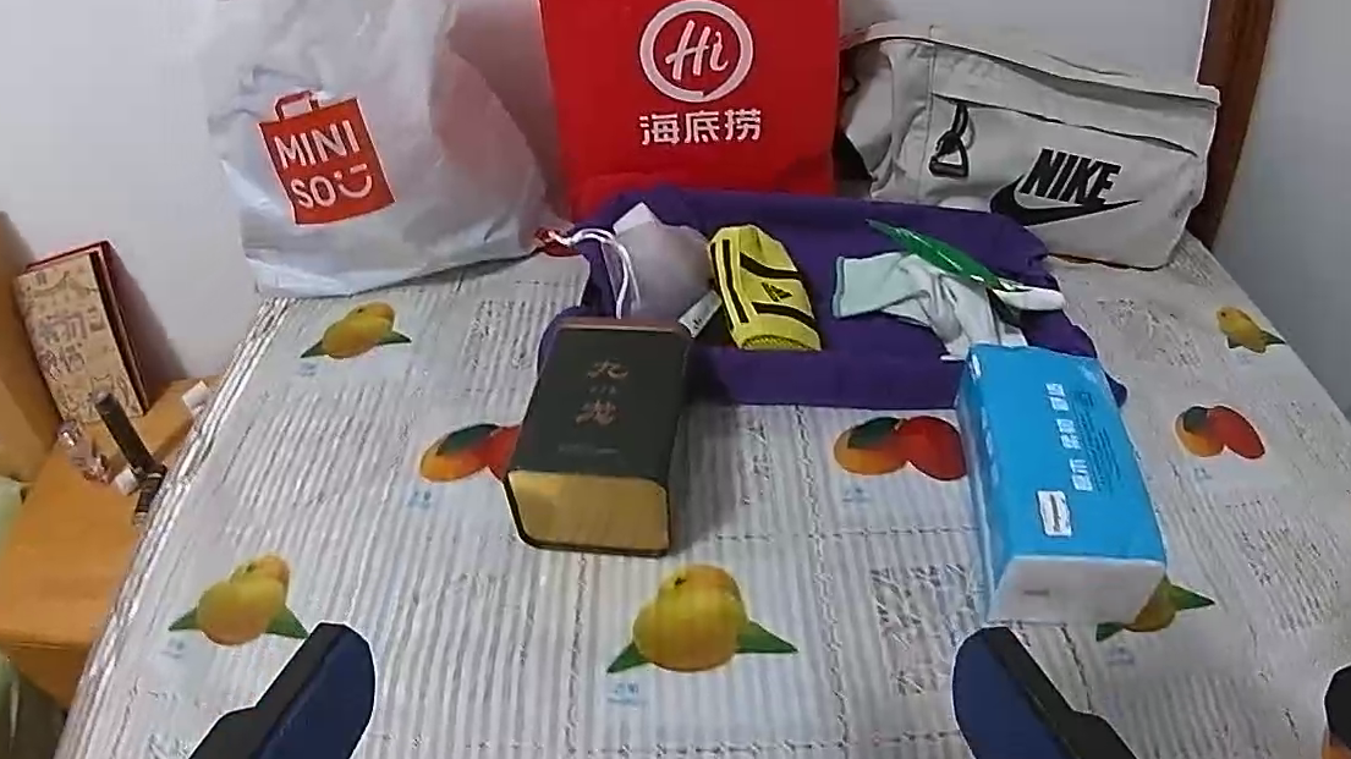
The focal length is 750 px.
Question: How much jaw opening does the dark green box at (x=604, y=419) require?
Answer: 7.9 cm

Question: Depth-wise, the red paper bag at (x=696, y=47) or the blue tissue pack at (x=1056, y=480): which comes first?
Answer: the blue tissue pack

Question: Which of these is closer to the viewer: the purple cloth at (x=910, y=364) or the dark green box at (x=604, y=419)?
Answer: the dark green box

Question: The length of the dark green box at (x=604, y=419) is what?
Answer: 13.1 cm

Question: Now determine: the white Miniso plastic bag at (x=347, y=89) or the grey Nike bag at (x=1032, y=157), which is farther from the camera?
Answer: the grey Nike bag

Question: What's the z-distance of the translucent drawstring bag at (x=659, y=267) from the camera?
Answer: 48.2 cm

